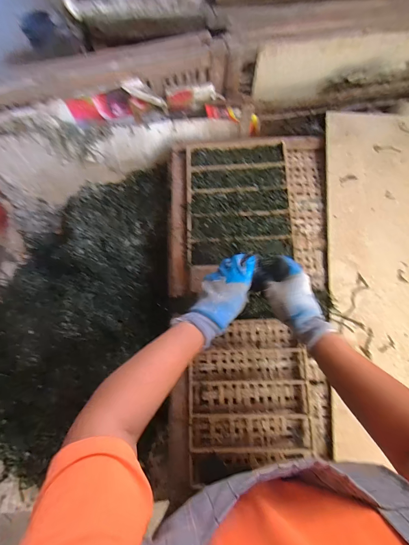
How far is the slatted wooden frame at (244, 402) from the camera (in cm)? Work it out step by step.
Edges: (263, 320), (264, 464)
True size ~ 28.6 cm
Size in the image = sqrt((264 - 263)**2 + (464 - 320)**2) = 144 px
Focal length ~ 270 px
Depth = focal length * true size / size in the image = 270 * 28.6 / 144 = 53.6 cm
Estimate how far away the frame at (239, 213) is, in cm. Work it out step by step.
Edges: (214, 147), (214, 266)
True size ~ 26.6 cm
Size in the image = 266 - 147 = 119 px
Depth = focal length * true size / size in the image = 270 * 26.6 / 119 = 60.4 cm
